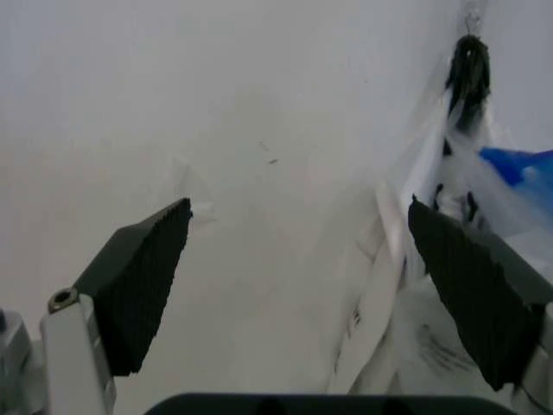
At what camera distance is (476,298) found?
8.8 centimetres

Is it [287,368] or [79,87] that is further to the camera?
[287,368]

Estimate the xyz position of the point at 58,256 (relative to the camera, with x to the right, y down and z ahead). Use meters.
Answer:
(-0.294, 0.048, 0.376)

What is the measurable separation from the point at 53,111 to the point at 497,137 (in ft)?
2.02

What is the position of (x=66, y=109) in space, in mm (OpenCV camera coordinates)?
(-260, -92, 344)

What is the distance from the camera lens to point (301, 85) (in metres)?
0.38

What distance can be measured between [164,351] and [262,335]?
14.9 cm

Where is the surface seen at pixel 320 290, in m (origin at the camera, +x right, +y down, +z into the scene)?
(0.070, 0.096, 0.438)

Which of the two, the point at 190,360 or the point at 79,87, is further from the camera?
the point at 190,360

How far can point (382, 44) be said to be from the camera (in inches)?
15.02

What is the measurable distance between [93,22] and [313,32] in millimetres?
269

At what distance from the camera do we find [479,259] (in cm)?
8.7

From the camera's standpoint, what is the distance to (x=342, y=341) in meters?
0.46

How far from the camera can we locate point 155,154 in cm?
36.9

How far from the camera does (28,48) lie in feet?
1.07

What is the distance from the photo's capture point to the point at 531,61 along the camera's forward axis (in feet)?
1.35

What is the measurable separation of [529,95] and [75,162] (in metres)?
0.65

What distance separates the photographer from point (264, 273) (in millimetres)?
421

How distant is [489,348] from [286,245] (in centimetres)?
33.7

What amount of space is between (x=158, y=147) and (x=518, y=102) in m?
0.53

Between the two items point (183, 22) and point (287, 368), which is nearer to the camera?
point (183, 22)
